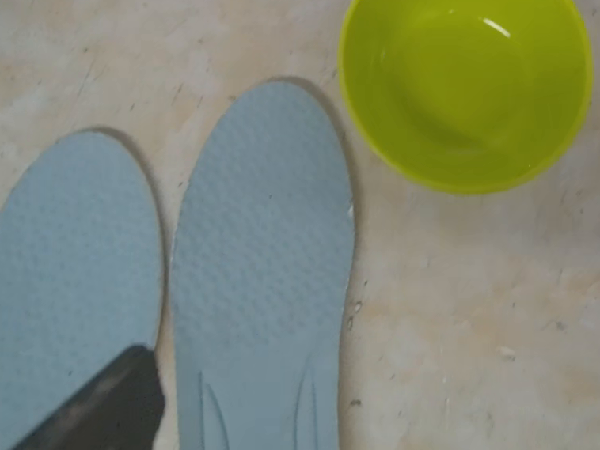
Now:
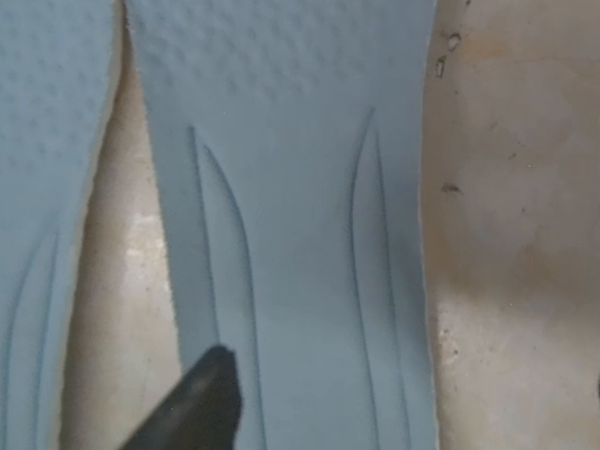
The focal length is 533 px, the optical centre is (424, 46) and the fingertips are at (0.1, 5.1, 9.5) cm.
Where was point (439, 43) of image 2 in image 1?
[349, 309]
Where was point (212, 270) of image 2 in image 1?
out of view
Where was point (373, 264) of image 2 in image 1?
out of view
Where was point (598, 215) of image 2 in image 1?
[443, 412]
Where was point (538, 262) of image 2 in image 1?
[409, 449]
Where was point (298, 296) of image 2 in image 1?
out of view
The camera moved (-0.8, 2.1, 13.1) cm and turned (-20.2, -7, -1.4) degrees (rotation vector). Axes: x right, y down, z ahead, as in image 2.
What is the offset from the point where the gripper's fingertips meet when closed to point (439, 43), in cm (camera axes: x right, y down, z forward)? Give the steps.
Same point in image 1: (349, 309)
Lens distortion: small, but non-square pixels can throw off triangulation
Depth by eye ≈ 13.6 cm
Right of the camera = (x − centre x) × depth ÷ focal length = (439 − 424) × 13.6 ÷ 533 = 0.4 cm
Down from the camera = (y − centre y) × depth ÷ focal length = (43 − 46) × 13.6 ÷ 533 = -0.1 cm
Offset = (right, down, depth) − fingertips = (0.4, -0.1, 13.6) − (0.1, 5.1, 9.5) = (0.3, -5.2, 4.1) cm
Would closing now pinch that exact spot? no
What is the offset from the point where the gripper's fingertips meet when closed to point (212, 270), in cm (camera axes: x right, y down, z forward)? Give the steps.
Same point in image 1: out of view, so can't triangulate
Depth by eye ≈ 13.8 cm
Right of the camera ≈ -5.5 cm
Down from the camera ≈ 5.4 cm
Offset = (right, down, depth) − fingertips = (-5.5, 5.4, 13.8) − (0.1, 5.1, 9.5) = (-5.6, 0.3, 4.3) cm
Would closing now pinch that exact spot? no
